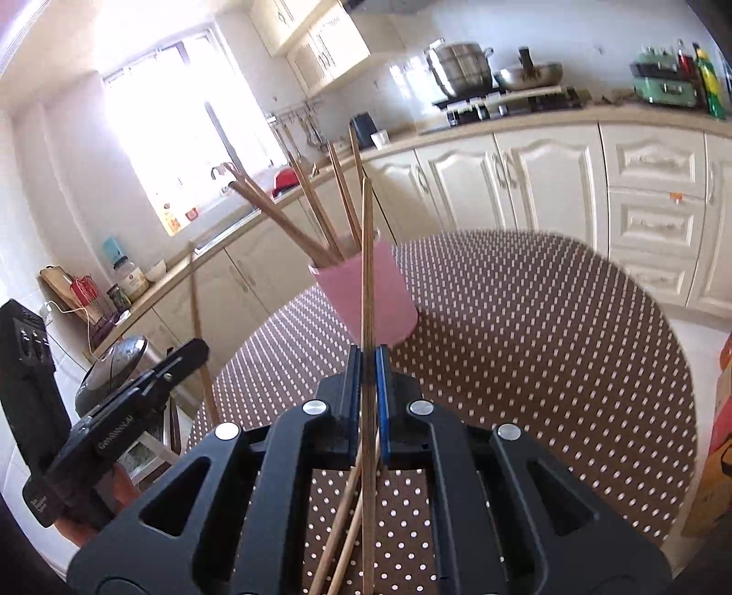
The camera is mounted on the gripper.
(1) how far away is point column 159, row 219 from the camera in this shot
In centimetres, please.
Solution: 134.6 cm
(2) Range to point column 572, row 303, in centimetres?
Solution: 22.5 cm
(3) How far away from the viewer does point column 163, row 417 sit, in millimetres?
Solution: 567 mm
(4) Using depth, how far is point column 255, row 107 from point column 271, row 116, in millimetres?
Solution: 138 mm
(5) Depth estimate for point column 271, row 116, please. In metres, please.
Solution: 1.641 m
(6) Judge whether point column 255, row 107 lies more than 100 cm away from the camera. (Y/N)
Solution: Y
